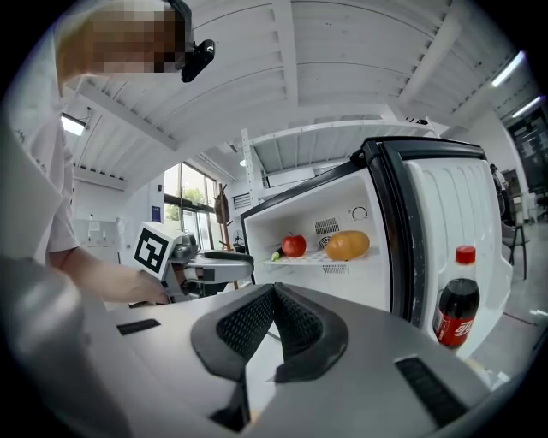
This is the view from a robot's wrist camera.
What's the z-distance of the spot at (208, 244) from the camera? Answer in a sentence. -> The spot at (208, 244) appears at a camera distance of 5.01 metres.
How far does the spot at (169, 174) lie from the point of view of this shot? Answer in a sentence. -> The spot at (169, 174) has a depth from the camera of 3.35 metres.
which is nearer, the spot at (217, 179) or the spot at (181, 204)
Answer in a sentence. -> Depth-wise, of the spot at (217, 179) and the spot at (181, 204), the nearer is the spot at (181, 204).
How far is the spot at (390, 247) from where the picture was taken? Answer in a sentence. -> The range from the camera to the spot at (390, 247) is 0.13 metres.
